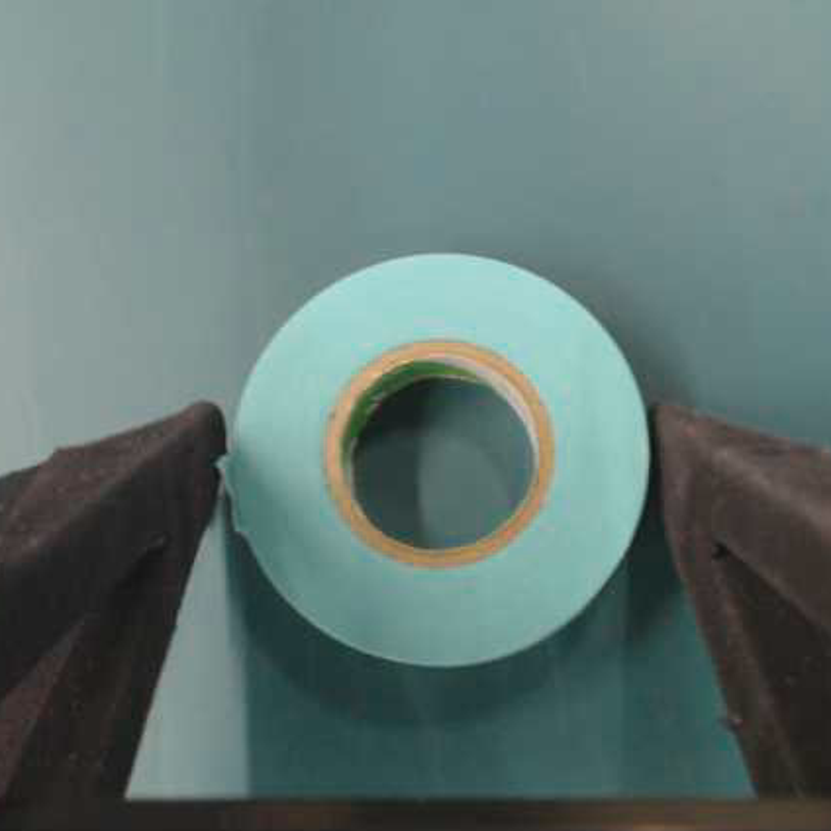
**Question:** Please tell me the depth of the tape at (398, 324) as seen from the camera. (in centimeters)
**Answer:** About 16.9 cm.

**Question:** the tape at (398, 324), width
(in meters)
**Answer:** About 0.054 m.

